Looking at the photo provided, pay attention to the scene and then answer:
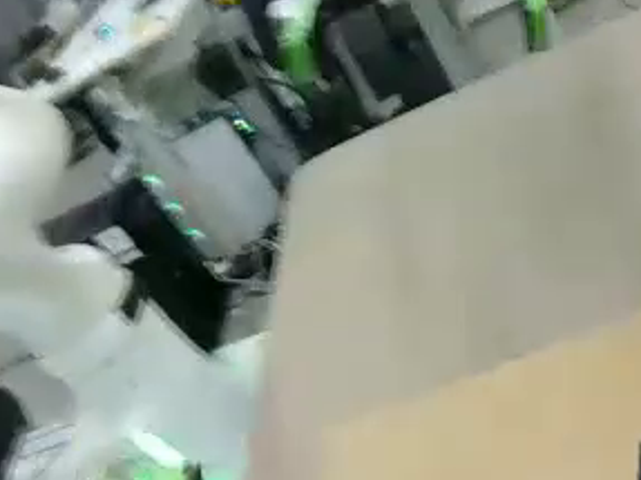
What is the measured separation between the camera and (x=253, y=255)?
2.454 metres

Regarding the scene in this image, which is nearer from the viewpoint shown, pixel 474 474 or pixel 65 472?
pixel 474 474

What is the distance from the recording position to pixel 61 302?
0.652 m

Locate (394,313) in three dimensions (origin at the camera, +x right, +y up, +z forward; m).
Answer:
(0.054, -0.054, 0.590)

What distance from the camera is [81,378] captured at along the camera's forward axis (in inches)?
27.38

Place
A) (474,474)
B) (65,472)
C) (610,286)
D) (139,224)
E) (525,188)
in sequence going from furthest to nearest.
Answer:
1. (139,224)
2. (65,472)
3. (525,188)
4. (610,286)
5. (474,474)

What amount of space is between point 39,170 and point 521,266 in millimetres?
393

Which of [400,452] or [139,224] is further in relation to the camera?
[139,224]

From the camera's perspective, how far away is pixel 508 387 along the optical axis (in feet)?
1.114

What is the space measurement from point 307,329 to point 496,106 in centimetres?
28.1

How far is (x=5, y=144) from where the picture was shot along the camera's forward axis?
0.615 m

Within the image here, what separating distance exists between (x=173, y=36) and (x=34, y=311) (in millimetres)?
1663

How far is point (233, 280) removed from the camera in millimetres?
2484

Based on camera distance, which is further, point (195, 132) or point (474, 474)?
point (195, 132)

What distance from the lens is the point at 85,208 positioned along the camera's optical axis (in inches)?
87.15

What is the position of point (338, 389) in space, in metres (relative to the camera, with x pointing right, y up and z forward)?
(0.012, -0.105, 0.558)

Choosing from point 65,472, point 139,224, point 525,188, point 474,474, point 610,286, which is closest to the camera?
point 474,474

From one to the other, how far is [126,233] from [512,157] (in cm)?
155.3

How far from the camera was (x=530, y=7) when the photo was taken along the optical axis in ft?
0.970

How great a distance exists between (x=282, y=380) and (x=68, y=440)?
43.4cm

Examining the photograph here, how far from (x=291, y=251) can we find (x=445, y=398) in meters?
0.390

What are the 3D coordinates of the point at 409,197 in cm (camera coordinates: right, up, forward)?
(7.7, 3.7, 69.4)

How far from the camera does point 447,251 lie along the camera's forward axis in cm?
60.9
